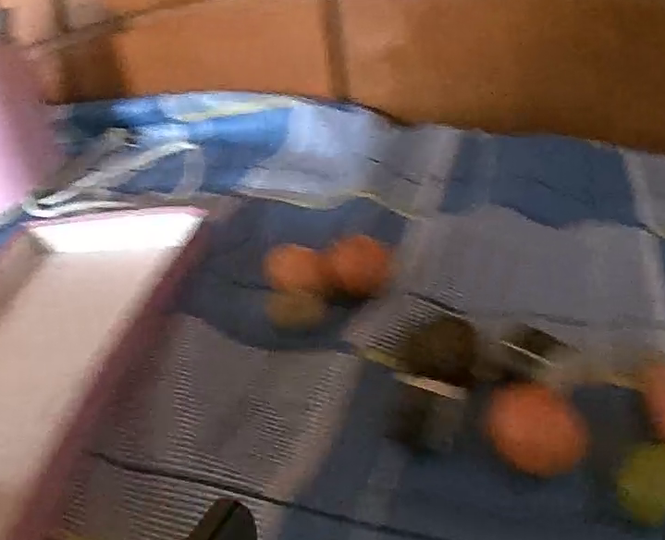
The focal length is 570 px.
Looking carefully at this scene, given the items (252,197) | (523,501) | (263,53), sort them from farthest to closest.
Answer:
(263,53) → (252,197) → (523,501)

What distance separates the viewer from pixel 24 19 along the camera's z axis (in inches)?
26.21

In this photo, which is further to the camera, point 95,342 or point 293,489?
point 95,342

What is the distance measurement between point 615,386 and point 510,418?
0.256 feet

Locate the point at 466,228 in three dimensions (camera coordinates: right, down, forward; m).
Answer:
(0.092, -0.029, 0.386)

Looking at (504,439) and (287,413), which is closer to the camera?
(504,439)

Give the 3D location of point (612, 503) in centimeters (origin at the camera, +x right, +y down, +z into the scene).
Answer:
(11.5, 9.7, 20.2)

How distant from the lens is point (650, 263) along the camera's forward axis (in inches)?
13.28

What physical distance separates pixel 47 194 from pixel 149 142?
14.4 cm

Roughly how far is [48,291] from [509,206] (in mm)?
361

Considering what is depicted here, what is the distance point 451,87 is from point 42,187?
0.45 meters

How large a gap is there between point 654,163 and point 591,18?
149mm

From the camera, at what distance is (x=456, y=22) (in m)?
0.51

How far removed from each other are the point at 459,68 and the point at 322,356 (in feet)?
1.16

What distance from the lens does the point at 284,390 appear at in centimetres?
29.4

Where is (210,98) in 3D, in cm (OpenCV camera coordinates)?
(-14.4, -19.4, 61.9)

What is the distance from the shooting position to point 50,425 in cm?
29.1

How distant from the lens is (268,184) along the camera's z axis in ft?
1.64

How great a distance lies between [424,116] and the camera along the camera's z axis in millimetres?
571

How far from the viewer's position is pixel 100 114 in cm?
67.2

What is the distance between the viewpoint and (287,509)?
0.22 meters

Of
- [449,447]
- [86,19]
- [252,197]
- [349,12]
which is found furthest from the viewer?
[86,19]

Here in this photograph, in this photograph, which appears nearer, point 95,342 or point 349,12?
point 95,342
